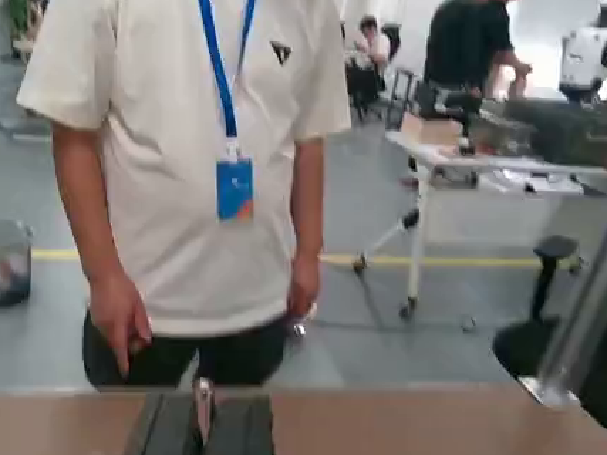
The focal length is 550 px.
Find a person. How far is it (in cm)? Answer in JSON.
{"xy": [195, 147], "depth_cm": 77.2}
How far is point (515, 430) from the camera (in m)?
0.739
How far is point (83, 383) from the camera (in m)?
1.874
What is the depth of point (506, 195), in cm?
247.0
